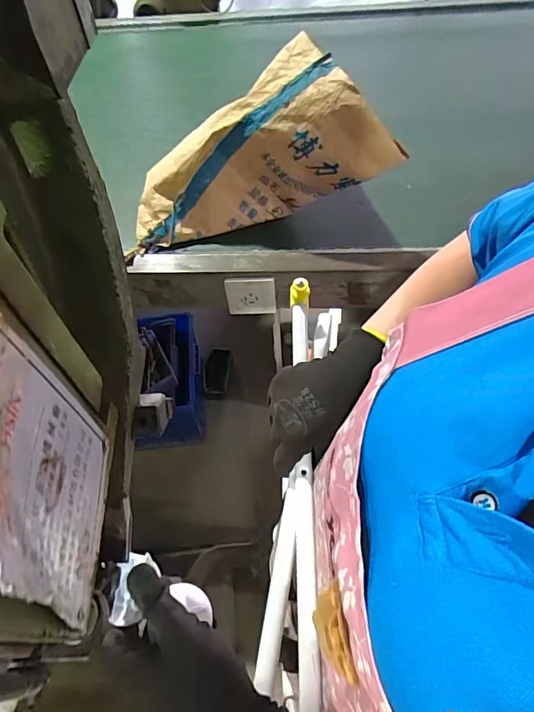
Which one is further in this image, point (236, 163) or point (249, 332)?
point (249, 332)

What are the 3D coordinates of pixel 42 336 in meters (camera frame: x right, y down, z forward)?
(-0.073, -0.006, 0.143)

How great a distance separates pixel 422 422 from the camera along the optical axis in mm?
226

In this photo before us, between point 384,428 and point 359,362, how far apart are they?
169 millimetres

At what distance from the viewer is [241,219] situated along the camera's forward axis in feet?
2.761

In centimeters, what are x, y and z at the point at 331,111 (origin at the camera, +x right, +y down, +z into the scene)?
(9.9, -37.6, 68.4)

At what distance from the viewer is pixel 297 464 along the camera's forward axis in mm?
414

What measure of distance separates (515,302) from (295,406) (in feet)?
0.695

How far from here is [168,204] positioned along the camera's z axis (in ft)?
2.706

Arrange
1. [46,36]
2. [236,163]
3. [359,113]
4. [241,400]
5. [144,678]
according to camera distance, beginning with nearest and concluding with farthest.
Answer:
[46,36] < [144,678] < [359,113] < [236,163] < [241,400]

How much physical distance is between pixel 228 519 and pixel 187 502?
0.140 m

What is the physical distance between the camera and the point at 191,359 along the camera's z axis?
1.680 meters

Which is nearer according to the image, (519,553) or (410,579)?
(519,553)

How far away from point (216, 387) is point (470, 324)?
59.20 inches

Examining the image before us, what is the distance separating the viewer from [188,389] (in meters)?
1.655

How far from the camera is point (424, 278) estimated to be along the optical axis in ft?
1.428

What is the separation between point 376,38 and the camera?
129.2cm

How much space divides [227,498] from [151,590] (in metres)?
1.185

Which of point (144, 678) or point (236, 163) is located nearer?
point (144, 678)

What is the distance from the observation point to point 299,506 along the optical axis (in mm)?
407

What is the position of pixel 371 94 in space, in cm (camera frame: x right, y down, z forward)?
(32.7, -82.1, 140.0)

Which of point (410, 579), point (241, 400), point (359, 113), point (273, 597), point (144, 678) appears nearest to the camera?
point (410, 579)

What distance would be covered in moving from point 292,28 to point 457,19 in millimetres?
514
